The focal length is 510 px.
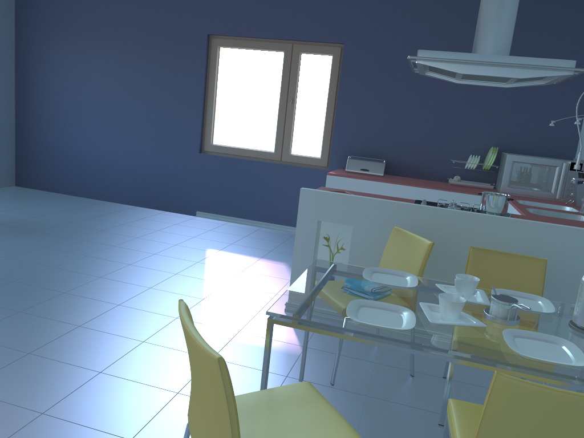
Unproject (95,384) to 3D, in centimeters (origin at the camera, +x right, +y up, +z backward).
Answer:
(-85, -71, -218)

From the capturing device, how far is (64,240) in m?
4.24

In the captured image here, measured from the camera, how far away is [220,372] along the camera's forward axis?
3.55 feet

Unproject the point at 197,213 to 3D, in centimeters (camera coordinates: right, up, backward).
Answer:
(-107, 6, -571)

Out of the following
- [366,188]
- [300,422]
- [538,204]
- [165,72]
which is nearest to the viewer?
[300,422]

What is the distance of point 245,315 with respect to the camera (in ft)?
10.1

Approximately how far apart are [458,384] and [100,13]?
210 inches

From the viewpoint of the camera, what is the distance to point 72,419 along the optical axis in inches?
76.0

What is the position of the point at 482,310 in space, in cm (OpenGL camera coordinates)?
(71, -34, -187)

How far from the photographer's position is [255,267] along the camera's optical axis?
4.07m

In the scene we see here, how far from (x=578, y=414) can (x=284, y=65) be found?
15.2 feet

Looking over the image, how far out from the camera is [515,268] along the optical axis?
237 cm

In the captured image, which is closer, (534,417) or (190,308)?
(534,417)

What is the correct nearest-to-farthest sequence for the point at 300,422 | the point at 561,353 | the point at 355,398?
the point at 300,422
the point at 561,353
the point at 355,398

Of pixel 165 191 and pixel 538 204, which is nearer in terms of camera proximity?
pixel 538 204

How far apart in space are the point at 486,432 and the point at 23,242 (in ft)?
12.8

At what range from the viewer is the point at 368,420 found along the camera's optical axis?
2137 millimetres

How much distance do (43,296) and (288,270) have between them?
5.92 feet

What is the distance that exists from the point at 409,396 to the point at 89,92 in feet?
16.6

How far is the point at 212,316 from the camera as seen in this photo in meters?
3.03

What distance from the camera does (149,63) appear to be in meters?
5.58

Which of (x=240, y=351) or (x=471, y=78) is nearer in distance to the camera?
(x=240, y=351)

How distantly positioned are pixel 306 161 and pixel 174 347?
10.2ft
